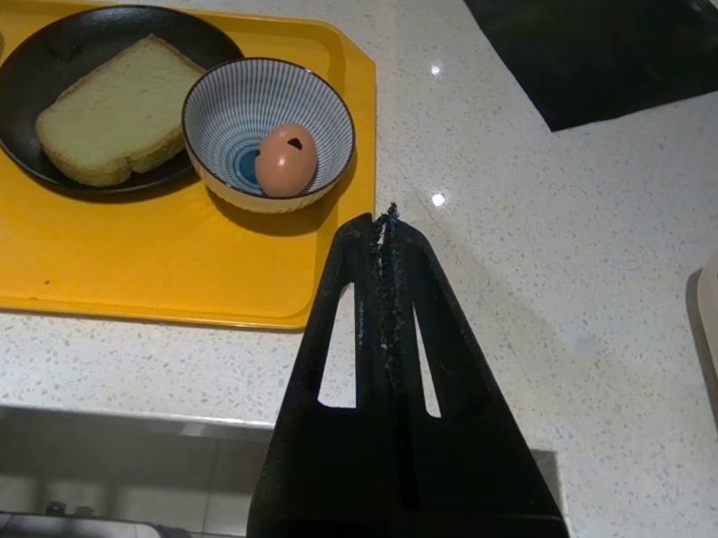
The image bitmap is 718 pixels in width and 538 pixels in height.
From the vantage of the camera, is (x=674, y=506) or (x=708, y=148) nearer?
(x=674, y=506)

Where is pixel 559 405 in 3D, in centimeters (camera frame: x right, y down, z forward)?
(11.9, 8.2, 35.9)

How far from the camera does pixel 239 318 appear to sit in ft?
1.15

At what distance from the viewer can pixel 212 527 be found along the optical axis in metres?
1.03

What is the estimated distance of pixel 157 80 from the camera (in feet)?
1.39

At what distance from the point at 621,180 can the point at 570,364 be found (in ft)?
0.55

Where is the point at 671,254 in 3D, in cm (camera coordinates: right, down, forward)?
(22.2, -1.0, 43.2)

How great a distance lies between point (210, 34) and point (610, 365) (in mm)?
387

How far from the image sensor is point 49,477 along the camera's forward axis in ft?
3.38

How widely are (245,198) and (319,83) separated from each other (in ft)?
0.33

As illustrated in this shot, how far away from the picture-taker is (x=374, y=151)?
16.99 inches

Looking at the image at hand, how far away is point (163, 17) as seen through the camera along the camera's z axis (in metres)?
0.47

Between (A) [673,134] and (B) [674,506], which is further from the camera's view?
(A) [673,134]

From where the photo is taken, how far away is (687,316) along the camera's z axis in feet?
1.34

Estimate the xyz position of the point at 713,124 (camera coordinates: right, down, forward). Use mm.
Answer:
(298, -122, 509)

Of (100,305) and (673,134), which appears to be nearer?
(100,305)

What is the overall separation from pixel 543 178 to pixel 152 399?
318mm

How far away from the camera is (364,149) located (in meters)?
0.43

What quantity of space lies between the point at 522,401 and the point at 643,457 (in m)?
0.07

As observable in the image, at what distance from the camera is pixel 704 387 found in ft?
1.25

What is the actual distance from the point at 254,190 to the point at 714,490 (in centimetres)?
33.0
